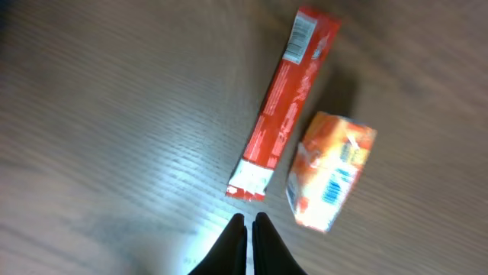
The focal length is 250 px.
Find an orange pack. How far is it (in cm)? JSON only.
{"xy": [332, 172], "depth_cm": 15.6}
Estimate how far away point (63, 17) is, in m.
0.185
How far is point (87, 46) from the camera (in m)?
0.189
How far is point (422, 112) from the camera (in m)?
0.201
